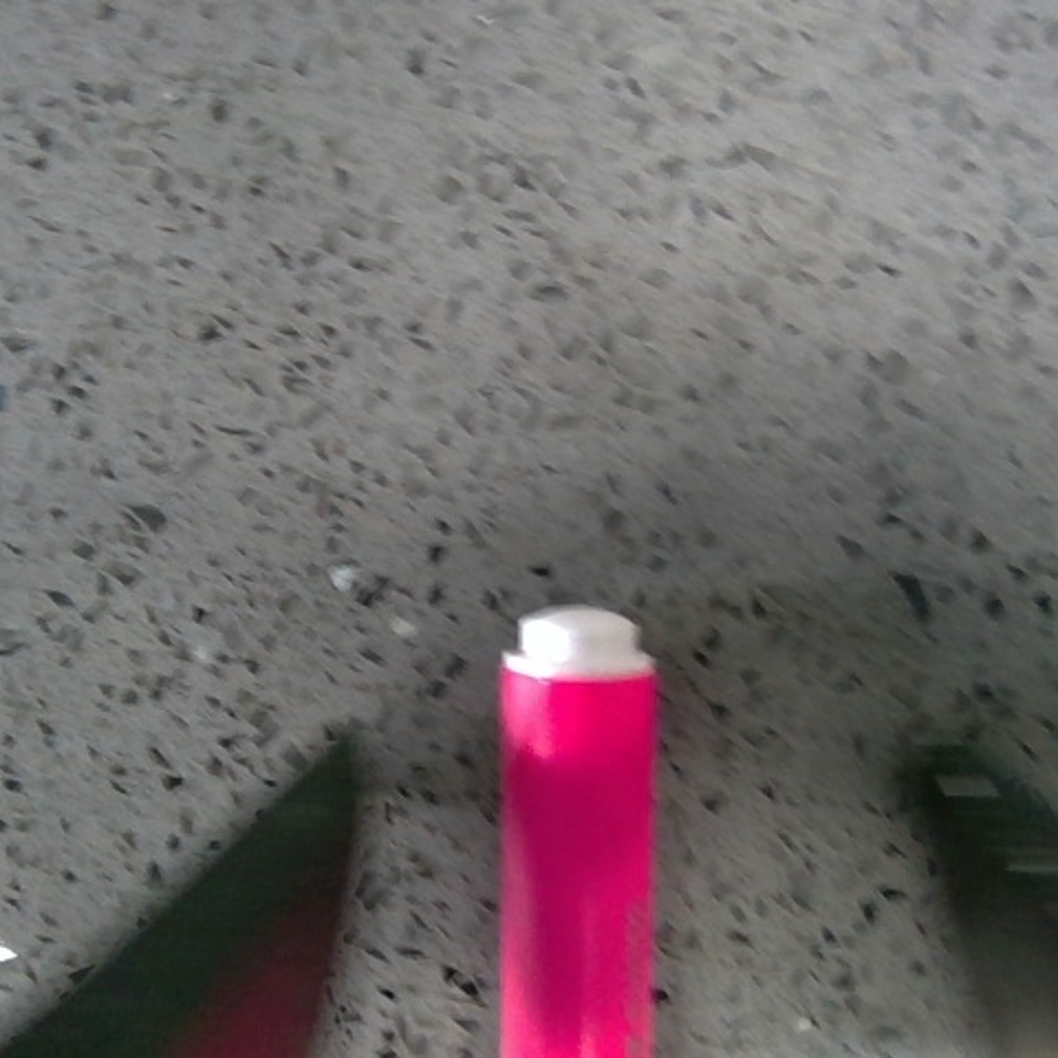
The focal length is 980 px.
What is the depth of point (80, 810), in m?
0.113
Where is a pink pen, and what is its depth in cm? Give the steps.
Pixel: (576, 673)
Edge pixels: (503, 832), (653, 832)
Size in the image = 653 − 503 = 150 px
Actual size ≈ 1.6 cm
Distance from the camera = focal length × actual size / size in the image = 980 × 1.6 / 150 = 10.5 cm
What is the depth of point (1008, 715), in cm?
10.1
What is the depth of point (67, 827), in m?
0.113
